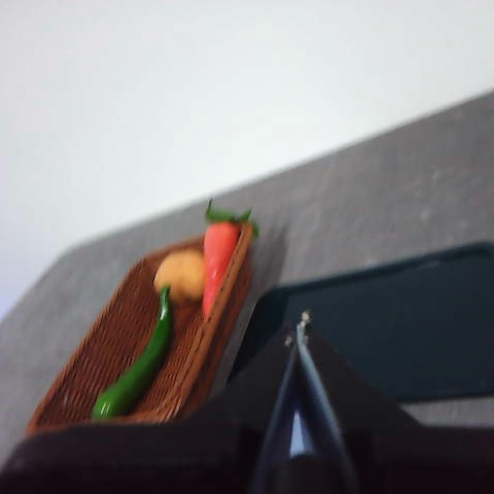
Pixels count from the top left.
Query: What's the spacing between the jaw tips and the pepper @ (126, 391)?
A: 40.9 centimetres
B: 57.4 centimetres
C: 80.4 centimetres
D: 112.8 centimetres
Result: A
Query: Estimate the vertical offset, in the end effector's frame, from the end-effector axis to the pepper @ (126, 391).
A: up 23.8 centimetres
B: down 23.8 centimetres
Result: B
